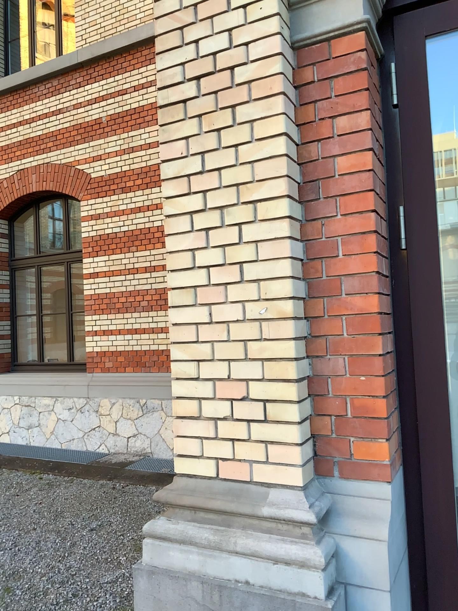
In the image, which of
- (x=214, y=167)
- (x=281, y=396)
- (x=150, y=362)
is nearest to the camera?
(x=281, y=396)

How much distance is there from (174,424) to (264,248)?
2.47 feet

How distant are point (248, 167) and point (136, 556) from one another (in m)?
3.04

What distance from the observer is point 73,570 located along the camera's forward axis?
342 centimetres

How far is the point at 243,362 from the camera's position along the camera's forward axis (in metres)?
1.78

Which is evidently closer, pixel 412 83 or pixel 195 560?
pixel 195 560

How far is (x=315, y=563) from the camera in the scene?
1552 millimetres

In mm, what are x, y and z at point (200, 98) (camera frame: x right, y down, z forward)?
(-103, -747, 1883)

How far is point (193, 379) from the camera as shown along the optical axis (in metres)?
1.88

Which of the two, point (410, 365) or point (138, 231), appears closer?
point (410, 365)

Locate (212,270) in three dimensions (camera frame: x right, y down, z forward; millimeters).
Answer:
(-57, -106, 1850)

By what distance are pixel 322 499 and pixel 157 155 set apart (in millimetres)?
1395

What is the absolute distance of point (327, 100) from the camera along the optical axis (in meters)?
1.80

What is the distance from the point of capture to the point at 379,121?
6.39 feet

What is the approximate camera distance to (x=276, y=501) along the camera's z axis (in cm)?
169

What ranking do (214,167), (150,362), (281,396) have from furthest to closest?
1. (150,362)
2. (214,167)
3. (281,396)

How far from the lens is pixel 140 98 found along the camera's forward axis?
2023mm

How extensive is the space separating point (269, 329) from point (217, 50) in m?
1.04

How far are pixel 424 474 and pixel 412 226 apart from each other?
907mm

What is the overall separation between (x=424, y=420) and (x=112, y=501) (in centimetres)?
352

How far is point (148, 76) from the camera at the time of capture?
2.00 meters

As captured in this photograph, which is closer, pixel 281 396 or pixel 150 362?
pixel 281 396

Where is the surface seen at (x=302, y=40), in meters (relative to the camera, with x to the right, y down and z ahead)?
(0.27, -0.93, 1.83)
